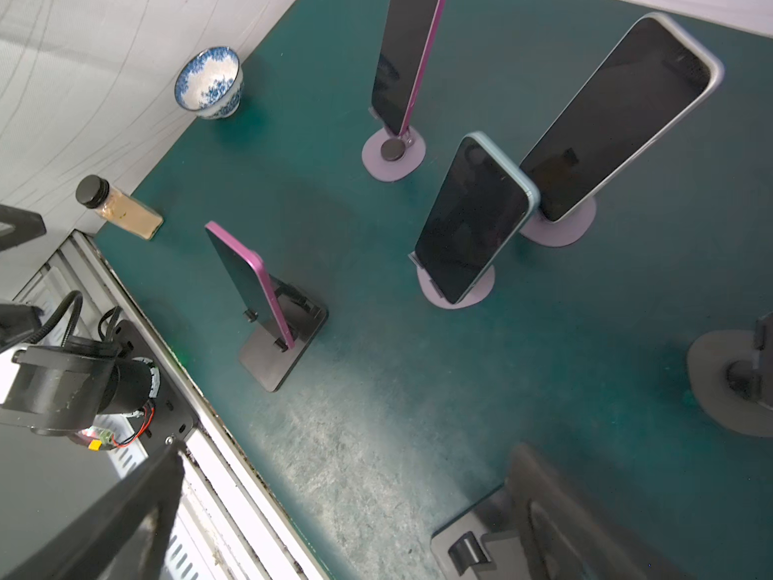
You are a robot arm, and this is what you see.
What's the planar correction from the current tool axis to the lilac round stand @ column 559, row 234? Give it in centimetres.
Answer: right by 23.9 cm and down by 4.3 cm
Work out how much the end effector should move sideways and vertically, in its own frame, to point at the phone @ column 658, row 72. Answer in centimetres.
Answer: right by 22.0 cm and up by 10.0 cm
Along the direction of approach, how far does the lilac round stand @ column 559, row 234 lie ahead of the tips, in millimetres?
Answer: 290 mm
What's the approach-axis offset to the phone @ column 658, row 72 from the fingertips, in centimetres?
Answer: 20.6 cm
